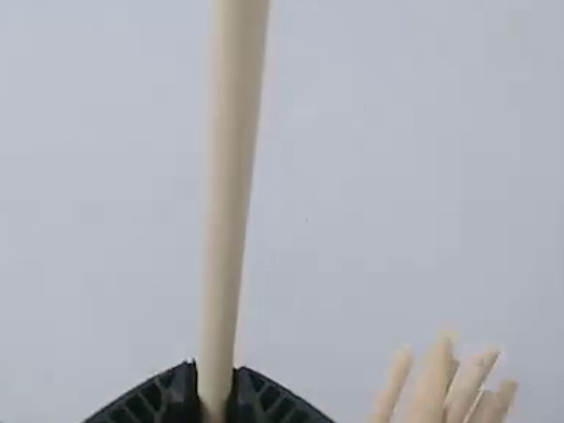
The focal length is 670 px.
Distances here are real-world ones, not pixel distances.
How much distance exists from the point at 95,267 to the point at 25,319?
8.6cm

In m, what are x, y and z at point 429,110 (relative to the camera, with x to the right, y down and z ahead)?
(0.075, -0.051, 0.346)

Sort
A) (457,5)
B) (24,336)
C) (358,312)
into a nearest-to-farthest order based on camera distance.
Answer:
(457,5)
(358,312)
(24,336)

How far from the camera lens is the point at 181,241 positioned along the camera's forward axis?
16.62 inches

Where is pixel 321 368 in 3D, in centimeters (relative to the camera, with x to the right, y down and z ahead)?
(2.5, 10.2, 42.9)

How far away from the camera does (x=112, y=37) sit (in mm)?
394

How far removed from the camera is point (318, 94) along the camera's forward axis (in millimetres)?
362

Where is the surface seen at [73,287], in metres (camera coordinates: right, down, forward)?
(-0.147, 0.053, 0.466)

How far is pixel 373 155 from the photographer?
36.3cm

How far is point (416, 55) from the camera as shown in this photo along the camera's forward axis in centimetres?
33.9

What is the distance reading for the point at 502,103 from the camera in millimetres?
333

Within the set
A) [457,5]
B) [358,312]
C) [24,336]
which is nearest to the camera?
[457,5]

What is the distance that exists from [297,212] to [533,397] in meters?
0.17

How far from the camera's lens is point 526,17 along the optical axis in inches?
12.48

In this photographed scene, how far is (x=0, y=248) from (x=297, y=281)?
225mm

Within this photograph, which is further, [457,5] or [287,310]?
[287,310]

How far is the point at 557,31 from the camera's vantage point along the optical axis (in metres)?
0.32

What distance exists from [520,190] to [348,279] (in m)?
0.11

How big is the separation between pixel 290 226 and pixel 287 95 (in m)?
0.08

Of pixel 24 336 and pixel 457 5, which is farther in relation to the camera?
pixel 24 336

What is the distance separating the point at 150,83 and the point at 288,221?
0.11m

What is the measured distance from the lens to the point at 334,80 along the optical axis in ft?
1.17

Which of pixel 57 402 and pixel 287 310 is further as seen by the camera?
pixel 57 402
